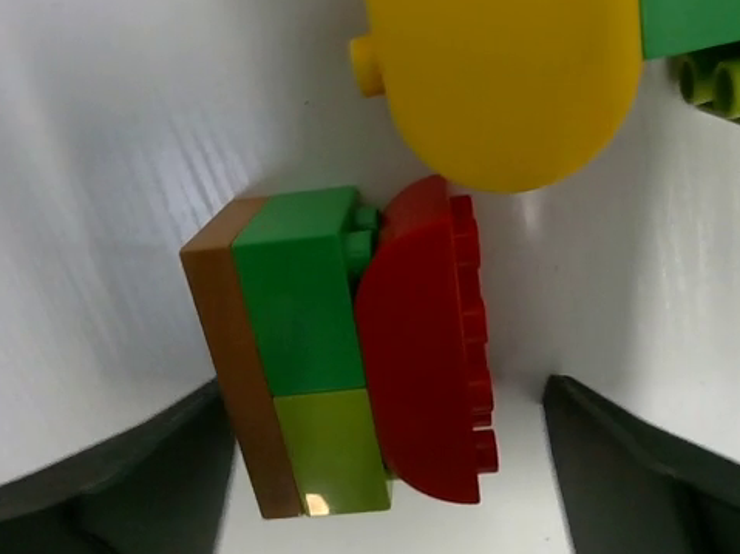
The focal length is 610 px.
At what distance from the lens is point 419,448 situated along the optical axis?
12.0 cm

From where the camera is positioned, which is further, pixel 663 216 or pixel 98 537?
pixel 663 216

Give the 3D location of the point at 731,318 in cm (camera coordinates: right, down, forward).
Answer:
(8.3, 0.9, 13.4)

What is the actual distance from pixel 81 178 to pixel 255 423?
0.065 meters

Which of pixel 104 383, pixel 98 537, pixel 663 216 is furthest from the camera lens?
pixel 104 383

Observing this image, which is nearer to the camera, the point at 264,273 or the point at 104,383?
the point at 264,273

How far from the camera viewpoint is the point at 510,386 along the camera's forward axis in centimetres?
14.5

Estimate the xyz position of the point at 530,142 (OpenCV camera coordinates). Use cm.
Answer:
(2.5, -2.1, 9.5)

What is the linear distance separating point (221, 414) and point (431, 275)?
0.193 ft

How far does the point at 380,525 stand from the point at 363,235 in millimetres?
96

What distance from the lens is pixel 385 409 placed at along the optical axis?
116 mm

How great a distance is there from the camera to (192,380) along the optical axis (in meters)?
0.152

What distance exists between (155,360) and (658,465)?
11.5 centimetres

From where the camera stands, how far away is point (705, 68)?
103mm

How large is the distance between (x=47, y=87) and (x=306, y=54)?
5.3 cm

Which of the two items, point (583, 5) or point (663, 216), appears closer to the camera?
point (583, 5)

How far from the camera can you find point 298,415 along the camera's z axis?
119 mm

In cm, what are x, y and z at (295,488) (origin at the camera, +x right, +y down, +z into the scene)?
(-1.6, 4.5, 12.7)

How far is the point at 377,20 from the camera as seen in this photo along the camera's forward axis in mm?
91

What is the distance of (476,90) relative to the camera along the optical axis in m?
0.093

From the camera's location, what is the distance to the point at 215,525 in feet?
0.416

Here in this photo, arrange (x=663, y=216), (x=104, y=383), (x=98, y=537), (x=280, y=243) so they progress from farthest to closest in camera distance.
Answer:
(x=104, y=383)
(x=663, y=216)
(x=280, y=243)
(x=98, y=537)

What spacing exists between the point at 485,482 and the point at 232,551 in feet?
0.254
